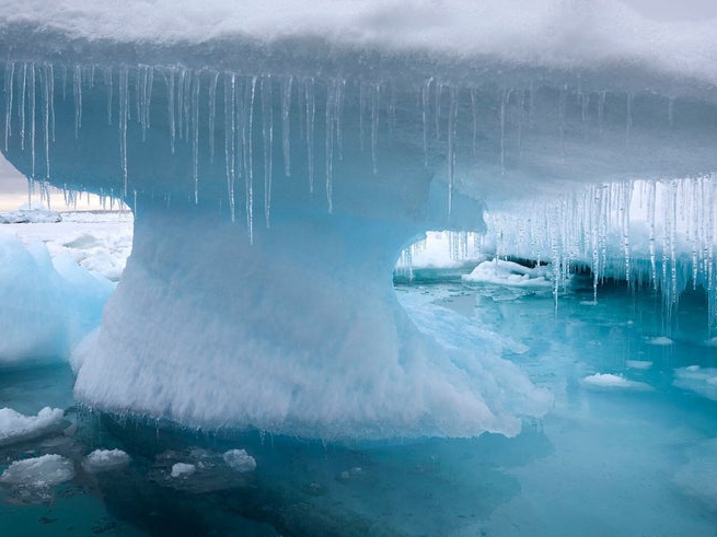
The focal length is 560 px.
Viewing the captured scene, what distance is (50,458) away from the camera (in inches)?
137

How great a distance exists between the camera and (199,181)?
167 inches

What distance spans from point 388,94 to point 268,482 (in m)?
2.47

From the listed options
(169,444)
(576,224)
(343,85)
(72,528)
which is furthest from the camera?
(576,224)

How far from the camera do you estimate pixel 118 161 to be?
4343mm

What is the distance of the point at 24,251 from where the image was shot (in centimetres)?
601

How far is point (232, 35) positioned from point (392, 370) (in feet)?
8.45

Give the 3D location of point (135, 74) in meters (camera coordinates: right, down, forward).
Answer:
(-1.41, -1.22, 3.36)

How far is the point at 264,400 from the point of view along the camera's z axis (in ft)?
13.6

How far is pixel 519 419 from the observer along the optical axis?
479cm

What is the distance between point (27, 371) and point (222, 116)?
149 inches

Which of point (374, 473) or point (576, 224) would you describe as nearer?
point (374, 473)

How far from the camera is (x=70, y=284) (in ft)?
21.6

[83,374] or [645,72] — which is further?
[83,374]

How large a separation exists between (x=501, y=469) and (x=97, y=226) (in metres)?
27.4

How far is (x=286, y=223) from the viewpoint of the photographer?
446cm

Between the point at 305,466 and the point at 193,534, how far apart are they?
3.39 ft

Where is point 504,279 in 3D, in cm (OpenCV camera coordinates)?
(409, 30, 1641)

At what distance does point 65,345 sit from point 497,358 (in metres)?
4.77

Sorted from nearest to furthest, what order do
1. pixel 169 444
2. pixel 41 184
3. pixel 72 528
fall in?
pixel 72 528
pixel 169 444
pixel 41 184

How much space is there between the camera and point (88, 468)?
342 cm

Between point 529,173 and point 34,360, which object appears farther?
point 34,360

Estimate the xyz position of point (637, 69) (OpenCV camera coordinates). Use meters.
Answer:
(1.38, -1.00, 2.91)
